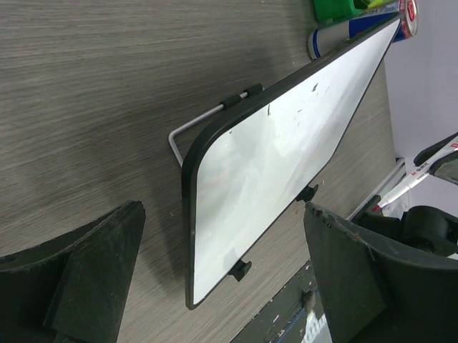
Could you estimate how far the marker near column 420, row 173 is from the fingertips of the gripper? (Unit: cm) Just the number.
18.4
